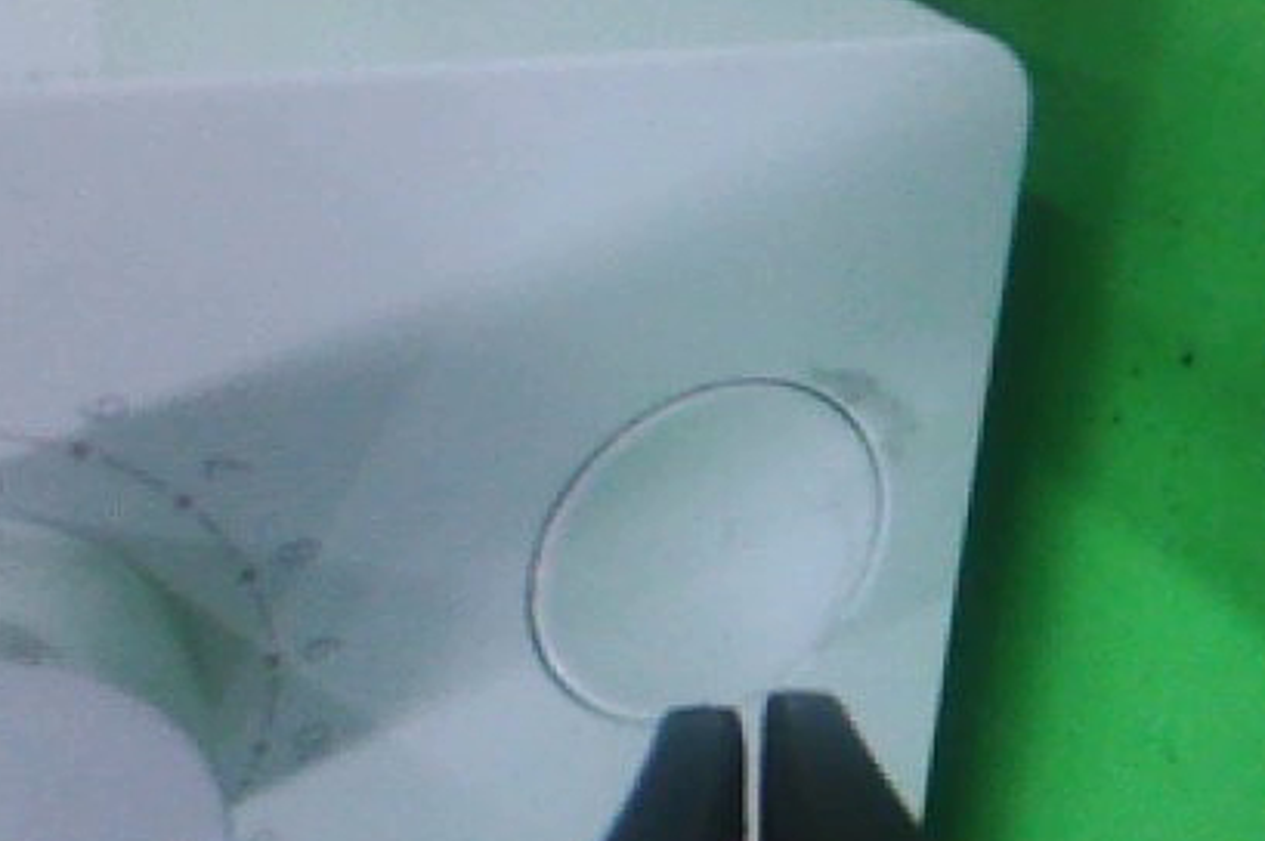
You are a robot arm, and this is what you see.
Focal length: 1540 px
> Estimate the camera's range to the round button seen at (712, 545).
13.4 centimeters.
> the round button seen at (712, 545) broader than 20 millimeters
Yes.
